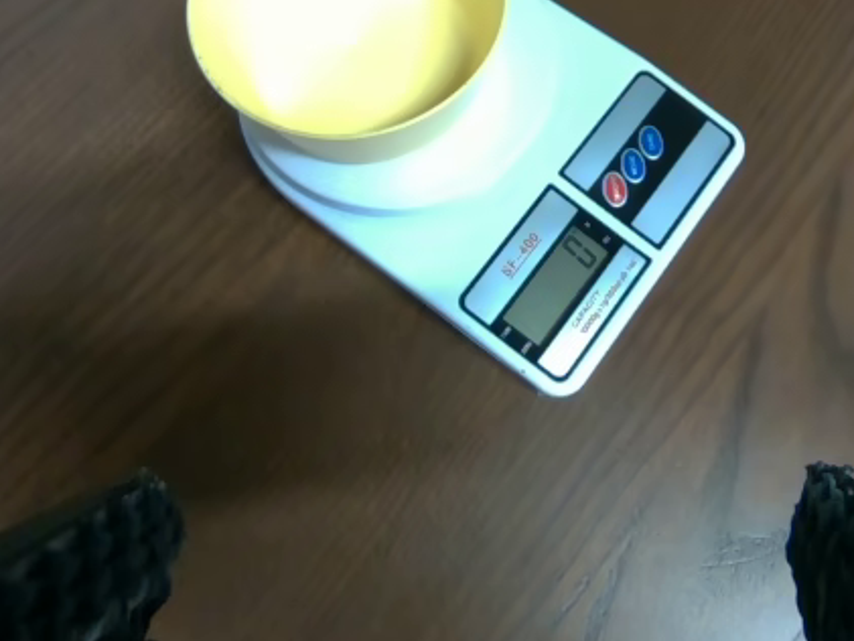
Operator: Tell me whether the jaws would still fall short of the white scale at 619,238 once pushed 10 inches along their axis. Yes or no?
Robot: no
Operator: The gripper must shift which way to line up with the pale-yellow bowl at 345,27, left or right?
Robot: left
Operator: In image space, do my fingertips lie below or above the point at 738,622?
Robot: above
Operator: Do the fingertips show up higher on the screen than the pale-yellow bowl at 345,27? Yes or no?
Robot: no
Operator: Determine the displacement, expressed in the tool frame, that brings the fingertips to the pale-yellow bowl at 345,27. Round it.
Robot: left by 2 inches, then up by 2 inches, then forward by 9 inches
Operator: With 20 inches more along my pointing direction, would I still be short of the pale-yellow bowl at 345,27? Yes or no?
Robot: no
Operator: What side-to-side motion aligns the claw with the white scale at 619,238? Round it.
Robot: right by 2 inches
